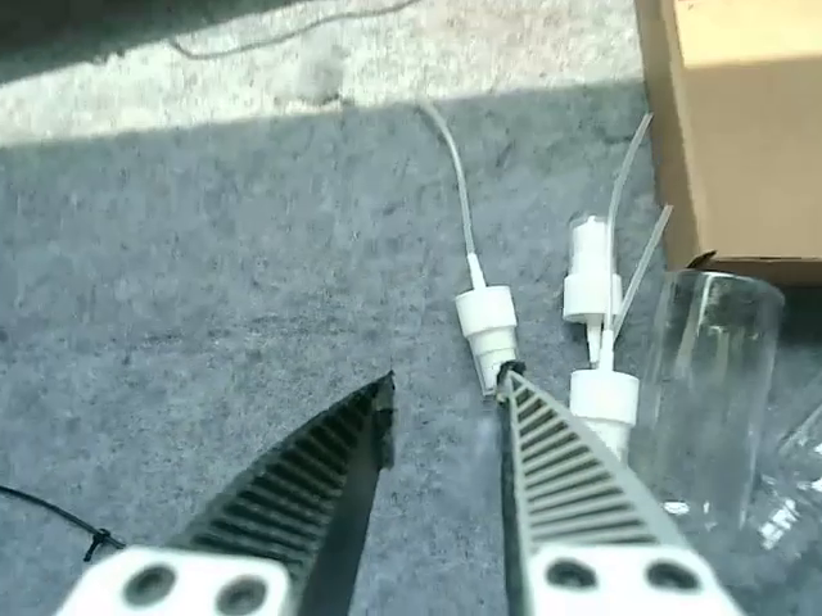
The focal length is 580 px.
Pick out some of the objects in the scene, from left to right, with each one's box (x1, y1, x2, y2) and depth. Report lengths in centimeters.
1. white spray pump nozzle: [456, 285, 518, 395]; 22.0 cm
2. white spray pump nozzle: [563, 216, 622, 364]; 21.8 cm
3. white spray pump nozzle: [570, 370, 640, 459]; 19.1 cm
4. clear plastic bottle: [629, 271, 783, 560]; 22.0 cm
5. cardboard box: [636, 0, 822, 285]; 24.8 cm

